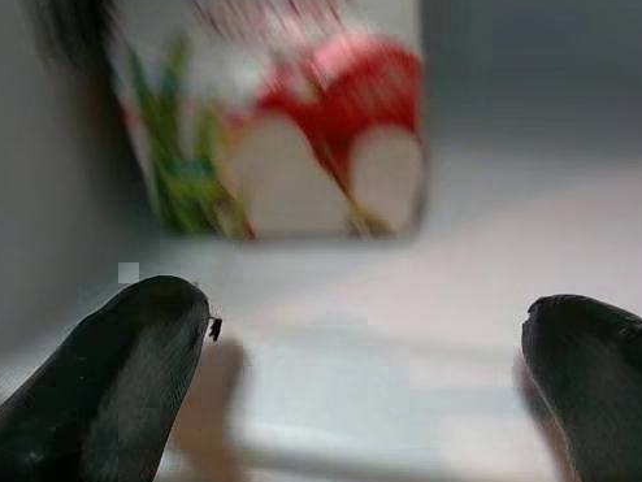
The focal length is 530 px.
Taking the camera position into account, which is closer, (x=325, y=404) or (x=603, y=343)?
(x=603, y=343)

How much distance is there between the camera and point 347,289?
147 mm

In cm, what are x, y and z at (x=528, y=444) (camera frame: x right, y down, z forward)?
(4.4, 4.3, 11.0)

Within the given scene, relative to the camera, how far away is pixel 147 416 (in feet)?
0.25

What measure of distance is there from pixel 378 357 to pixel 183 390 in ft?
0.17

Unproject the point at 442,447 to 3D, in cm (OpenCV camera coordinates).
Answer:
(2.6, 4.5, 11.2)

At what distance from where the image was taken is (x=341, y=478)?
0.11m

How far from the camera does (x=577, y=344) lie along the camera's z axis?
85 millimetres

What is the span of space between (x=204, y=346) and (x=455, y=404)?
0.06 m

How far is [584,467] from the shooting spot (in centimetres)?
7.9

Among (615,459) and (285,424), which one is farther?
(285,424)

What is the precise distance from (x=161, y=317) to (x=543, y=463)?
0.272 feet

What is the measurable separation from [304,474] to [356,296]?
1.92 inches

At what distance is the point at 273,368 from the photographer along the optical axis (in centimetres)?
12.6

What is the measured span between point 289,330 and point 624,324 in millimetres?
79

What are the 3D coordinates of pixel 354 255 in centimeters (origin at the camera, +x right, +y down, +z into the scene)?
(1.0, 0.4, 15.6)

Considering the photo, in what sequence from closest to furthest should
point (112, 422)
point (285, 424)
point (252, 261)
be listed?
point (112, 422) → point (285, 424) → point (252, 261)

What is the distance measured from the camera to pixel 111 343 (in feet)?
0.23

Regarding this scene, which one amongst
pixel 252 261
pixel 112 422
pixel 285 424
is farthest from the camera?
pixel 252 261

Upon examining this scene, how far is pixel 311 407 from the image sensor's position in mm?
119

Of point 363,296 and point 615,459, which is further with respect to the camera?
point 363,296

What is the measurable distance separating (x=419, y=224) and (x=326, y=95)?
2.08 inches

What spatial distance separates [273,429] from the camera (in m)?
0.12
